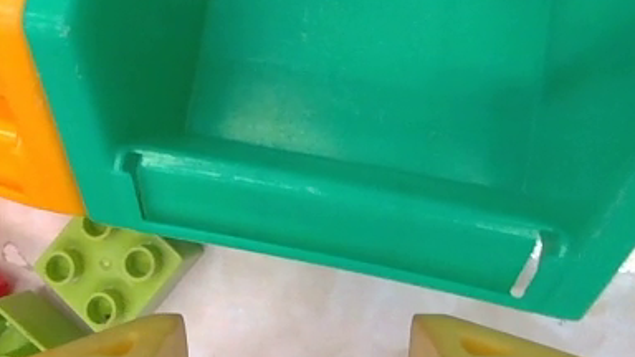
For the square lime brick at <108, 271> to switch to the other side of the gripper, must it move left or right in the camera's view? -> Right.
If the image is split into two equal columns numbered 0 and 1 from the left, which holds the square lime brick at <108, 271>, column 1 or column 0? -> Column 0.
